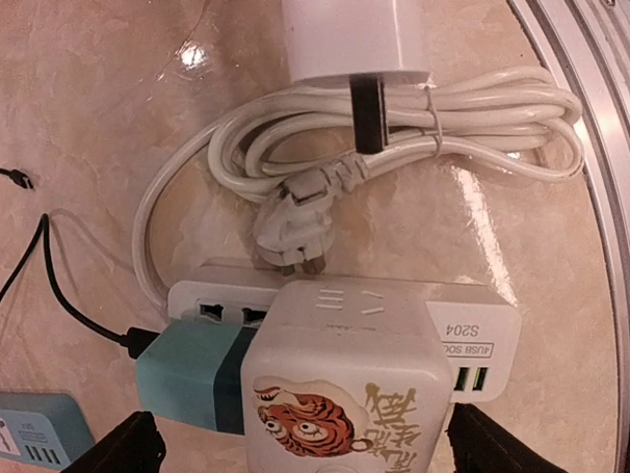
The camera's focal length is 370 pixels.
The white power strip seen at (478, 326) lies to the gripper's right.
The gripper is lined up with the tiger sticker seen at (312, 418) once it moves 0.2 cm to the right and 0.8 cm up.
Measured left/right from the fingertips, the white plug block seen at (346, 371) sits 1.1 cm to the right.
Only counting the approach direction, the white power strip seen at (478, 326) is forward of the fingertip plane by 5.1 cm.
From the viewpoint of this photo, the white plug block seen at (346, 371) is 8.6 cm away.
